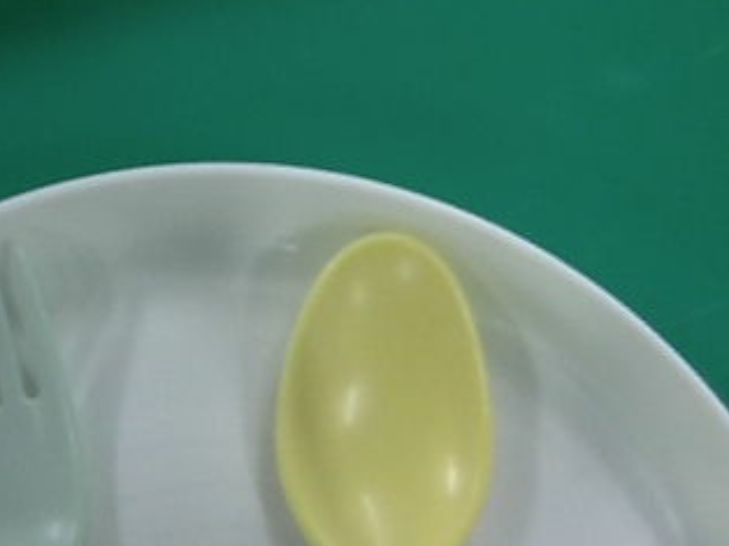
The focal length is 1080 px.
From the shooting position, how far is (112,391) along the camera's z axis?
17.1cm

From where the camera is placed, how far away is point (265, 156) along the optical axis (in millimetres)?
183

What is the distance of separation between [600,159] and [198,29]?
0.239ft

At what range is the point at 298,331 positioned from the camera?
0.549ft

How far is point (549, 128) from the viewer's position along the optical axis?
18.9 centimetres

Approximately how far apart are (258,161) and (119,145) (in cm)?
2.4

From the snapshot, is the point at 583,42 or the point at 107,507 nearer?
the point at 107,507

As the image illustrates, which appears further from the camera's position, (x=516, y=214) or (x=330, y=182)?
(x=516, y=214)

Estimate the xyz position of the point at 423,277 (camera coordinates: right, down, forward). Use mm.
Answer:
(9, 1, 168)

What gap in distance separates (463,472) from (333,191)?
0.05 m

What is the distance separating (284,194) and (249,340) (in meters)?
0.03

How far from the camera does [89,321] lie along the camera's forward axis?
17.1 centimetres

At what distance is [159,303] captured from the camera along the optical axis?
0.567 feet

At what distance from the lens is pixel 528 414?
177mm

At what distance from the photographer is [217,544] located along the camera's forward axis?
0.17 meters

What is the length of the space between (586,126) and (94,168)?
85mm

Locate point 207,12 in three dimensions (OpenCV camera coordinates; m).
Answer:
(-0.027, -0.045, 0.184)

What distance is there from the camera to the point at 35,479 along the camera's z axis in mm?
164

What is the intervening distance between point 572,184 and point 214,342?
6.7 cm

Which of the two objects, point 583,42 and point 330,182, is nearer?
point 330,182

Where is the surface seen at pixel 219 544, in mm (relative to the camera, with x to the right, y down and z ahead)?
(-23, 43, 171)
